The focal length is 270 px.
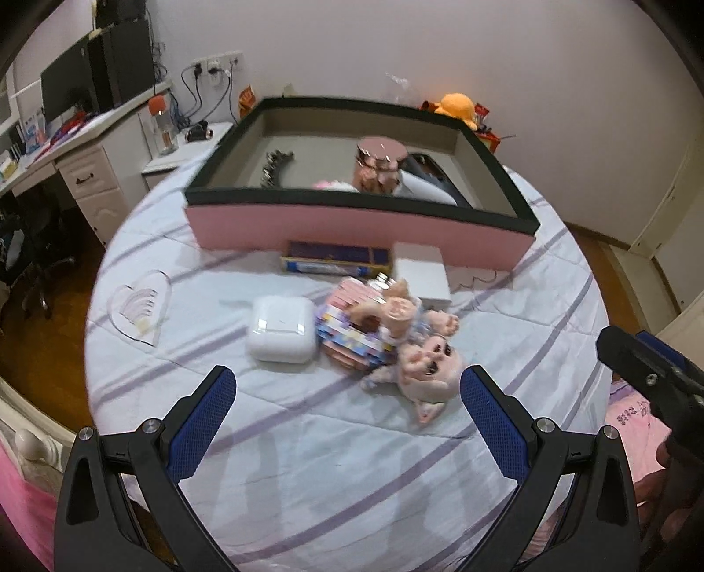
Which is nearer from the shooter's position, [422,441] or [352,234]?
[422,441]

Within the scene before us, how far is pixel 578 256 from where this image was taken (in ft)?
0.80

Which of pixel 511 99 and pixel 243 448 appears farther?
pixel 511 99

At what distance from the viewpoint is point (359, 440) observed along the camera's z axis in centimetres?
13.3

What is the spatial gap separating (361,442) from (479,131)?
1201 millimetres

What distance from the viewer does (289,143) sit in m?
0.31

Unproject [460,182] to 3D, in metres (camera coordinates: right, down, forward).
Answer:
(0.141, -0.132, 0.293)

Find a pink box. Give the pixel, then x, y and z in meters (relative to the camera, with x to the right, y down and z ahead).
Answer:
[352, 229], at (0.004, -0.043, 0.191)

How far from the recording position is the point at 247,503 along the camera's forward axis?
105 millimetres

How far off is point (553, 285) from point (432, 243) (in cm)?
14.4

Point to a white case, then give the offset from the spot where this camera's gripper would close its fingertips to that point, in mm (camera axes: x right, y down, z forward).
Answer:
(281, 328), offset (-37, -13, 21)

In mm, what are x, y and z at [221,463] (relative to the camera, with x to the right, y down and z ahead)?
(-68, 95, 115)

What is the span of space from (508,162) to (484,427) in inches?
61.14

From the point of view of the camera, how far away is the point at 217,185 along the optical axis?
0.681ft

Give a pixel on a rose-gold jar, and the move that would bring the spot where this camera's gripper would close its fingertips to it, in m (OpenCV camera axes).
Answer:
(379,163), offset (0.028, -0.141, 0.080)

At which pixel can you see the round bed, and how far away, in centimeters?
[334, 461], 12.5 centimeters

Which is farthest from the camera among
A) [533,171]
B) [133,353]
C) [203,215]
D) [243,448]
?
[533,171]

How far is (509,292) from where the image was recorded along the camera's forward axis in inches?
8.00

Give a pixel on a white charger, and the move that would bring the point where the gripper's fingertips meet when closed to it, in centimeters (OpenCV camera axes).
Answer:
(419, 273), offset (5.2, -4.6, 5.3)

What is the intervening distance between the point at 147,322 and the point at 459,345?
22.3 centimetres

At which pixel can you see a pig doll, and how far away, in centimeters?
(424,357), 13.0 centimeters

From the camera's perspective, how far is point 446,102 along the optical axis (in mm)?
835

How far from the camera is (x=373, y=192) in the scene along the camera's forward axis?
0.23 meters
